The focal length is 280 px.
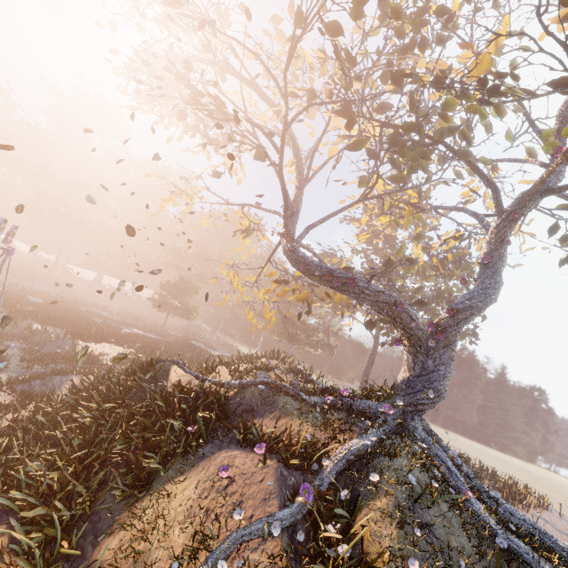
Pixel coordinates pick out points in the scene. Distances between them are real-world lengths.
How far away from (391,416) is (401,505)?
374 centimetres

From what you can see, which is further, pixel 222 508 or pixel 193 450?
pixel 193 450

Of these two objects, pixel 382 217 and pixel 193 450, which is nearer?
pixel 193 450

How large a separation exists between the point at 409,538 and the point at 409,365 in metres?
6.37

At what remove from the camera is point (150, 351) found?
25.0 meters

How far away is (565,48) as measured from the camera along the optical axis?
797 centimetres

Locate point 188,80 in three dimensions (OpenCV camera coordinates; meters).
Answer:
(-3.56, -7.60, 10.59)

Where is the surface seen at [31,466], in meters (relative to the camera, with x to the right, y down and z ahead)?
(-7.20, 5.20, 8.10)

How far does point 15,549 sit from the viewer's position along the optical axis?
20.9 feet

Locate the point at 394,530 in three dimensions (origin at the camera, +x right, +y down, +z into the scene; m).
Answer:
(2.63, 5.85, 6.75)

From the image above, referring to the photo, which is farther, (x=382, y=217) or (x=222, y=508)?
(x=382, y=217)

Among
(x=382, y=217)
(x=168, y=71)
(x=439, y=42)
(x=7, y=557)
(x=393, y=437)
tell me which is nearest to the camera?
(x=7, y=557)

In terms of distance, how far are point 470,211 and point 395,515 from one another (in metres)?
13.4

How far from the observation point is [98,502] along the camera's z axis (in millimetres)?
7348

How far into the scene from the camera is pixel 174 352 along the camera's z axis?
98.4ft

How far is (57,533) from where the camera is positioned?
6086 mm

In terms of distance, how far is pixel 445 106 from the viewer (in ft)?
26.1

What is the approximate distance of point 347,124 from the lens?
35.0 feet

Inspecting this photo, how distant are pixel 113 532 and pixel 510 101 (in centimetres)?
1600

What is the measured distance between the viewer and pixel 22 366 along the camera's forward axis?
648 inches

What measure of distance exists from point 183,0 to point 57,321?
2556 cm

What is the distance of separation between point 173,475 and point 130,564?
1.79m

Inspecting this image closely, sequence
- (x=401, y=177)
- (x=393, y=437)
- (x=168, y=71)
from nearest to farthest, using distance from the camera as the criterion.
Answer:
(x=393, y=437) < (x=168, y=71) < (x=401, y=177)
